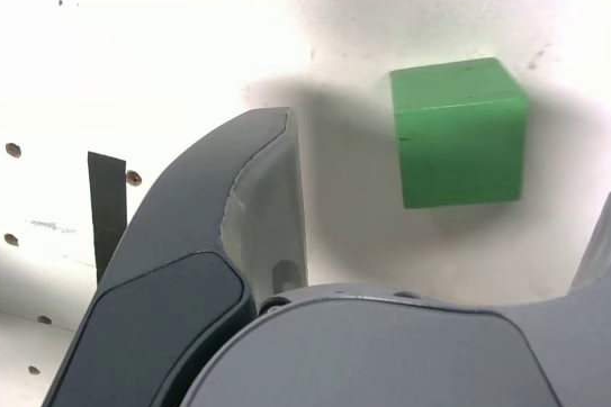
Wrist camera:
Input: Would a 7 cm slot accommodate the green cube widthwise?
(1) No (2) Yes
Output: 2
